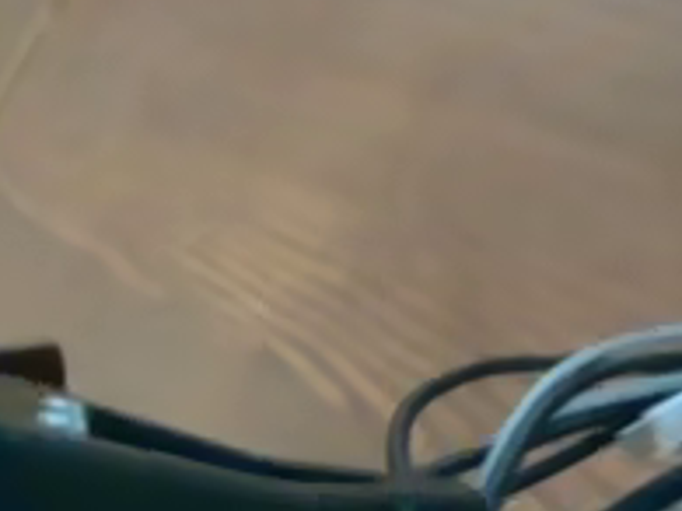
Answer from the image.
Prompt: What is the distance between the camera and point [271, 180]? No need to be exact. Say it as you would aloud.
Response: five hundred ninety-one millimetres

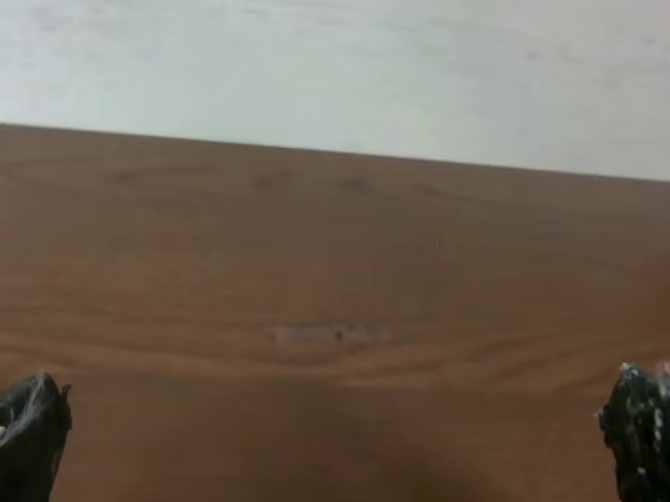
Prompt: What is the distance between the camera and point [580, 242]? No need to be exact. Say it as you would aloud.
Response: five hundred seventeen millimetres

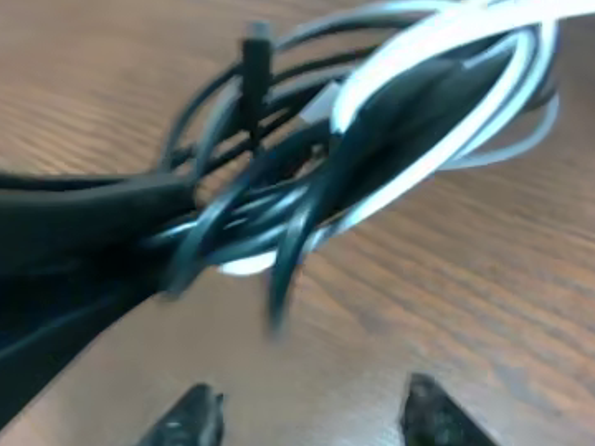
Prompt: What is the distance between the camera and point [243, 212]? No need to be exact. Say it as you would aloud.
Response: one hundred six millimetres

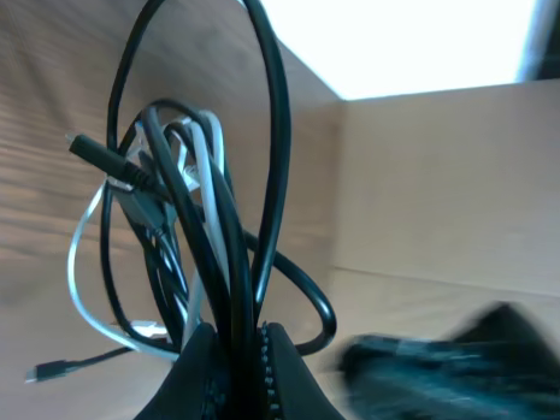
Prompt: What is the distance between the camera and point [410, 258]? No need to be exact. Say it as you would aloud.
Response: eight hundred ninety-nine millimetres

